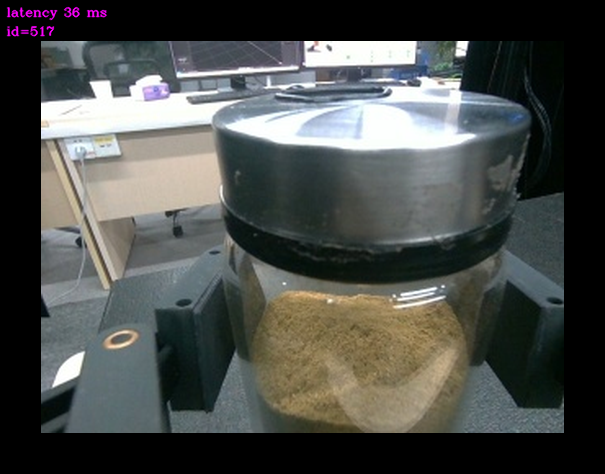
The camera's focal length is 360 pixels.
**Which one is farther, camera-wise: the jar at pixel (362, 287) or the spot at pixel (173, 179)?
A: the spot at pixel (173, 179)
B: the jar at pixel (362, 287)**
A

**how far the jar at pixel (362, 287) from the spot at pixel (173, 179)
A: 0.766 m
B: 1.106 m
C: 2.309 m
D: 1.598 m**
D

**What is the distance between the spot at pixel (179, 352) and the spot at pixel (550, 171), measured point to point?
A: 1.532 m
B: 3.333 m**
A

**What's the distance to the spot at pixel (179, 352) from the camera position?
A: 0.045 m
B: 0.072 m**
B

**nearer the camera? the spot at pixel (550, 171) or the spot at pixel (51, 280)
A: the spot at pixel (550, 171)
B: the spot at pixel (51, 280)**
A

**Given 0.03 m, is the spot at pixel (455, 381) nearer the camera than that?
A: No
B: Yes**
A

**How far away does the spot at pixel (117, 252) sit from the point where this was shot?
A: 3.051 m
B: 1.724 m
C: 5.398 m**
B

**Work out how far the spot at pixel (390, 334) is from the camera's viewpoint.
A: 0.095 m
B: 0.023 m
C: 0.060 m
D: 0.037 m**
C

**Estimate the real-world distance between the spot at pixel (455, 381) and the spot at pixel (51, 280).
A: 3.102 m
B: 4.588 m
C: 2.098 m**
C

